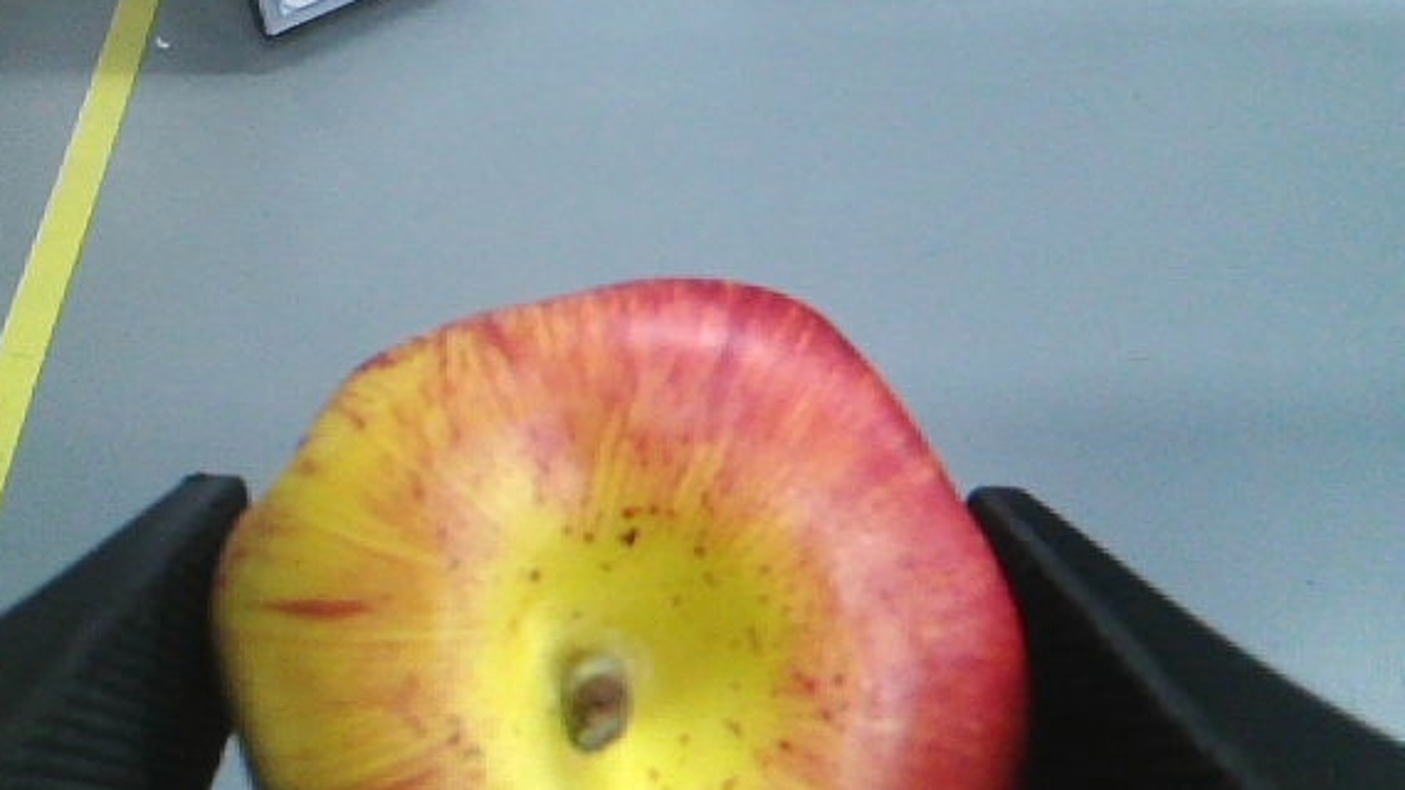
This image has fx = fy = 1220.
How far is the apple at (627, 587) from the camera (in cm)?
10.3
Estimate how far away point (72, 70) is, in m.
1.62
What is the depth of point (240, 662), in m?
0.10
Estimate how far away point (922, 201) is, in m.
1.46
